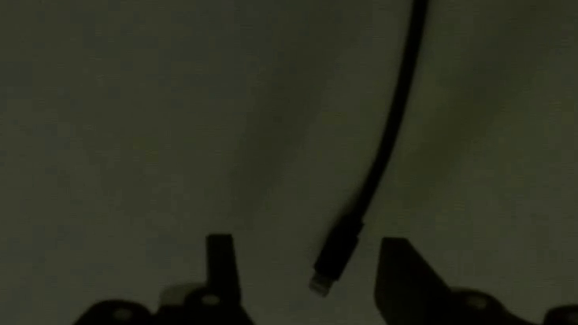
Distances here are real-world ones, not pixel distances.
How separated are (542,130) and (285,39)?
0.282 feet

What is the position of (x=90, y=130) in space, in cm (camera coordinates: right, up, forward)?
(-5.9, 1.0, 16.6)

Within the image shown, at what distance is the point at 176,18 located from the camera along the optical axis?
0.530 ft

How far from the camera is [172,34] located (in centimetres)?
16.3

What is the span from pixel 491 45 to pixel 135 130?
0.107 metres

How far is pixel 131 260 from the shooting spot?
0.181 metres

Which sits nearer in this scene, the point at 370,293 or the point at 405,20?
the point at 405,20

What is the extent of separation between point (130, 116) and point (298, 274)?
0.249 ft

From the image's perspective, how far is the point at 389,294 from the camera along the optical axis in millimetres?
168

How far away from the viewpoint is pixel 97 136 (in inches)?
6.57

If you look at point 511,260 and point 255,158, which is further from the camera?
point 511,260

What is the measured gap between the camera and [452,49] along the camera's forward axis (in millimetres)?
178

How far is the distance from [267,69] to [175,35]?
0.028m

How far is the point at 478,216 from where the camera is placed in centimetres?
19.8

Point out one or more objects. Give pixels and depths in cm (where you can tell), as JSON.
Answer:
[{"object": "cable", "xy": [404, 80]}, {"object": "plug", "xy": [337, 249], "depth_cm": 18.8}]

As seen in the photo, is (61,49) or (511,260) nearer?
(61,49)

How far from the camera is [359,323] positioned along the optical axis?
0.667 feet

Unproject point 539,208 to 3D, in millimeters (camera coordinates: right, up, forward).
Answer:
(80, -16, 201)
